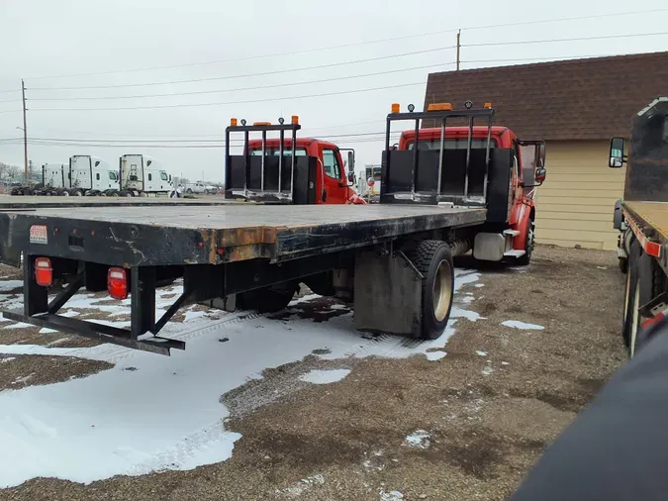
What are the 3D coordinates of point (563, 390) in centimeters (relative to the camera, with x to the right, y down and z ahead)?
(184, 112, 430)

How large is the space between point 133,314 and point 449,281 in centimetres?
375

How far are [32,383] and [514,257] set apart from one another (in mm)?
8089

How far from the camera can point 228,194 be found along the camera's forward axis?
10.2 meters

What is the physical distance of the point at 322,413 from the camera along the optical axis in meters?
3.74

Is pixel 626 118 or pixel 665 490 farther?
pixel 626 118

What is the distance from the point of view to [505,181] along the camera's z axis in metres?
8.03

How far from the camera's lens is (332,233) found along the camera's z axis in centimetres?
352

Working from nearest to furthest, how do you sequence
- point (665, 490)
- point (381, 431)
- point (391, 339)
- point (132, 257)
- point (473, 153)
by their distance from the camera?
point (665, 490)
point (132, 257)
point (381, 431)
point (391, 339)
point (473, 153)

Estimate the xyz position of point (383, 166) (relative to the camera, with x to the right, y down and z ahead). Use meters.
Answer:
(0.82, -1.39, 8.90)

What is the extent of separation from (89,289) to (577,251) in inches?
531

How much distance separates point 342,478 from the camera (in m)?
2.93

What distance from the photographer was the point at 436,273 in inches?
218

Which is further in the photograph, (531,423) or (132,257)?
(531,423)

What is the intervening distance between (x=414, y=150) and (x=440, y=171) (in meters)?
0.58

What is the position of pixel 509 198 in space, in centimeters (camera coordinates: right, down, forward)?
(266, -79, 815)

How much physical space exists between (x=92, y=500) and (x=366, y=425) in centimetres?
168

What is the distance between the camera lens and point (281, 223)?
3352mm

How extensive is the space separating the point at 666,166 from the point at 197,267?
293 inches

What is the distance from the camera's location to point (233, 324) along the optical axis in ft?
19.1

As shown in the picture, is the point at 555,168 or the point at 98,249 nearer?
the point at 98,249

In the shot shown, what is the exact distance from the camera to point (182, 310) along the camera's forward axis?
6.35 meters

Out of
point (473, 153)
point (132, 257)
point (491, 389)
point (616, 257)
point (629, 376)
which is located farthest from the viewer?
point (616, 257)
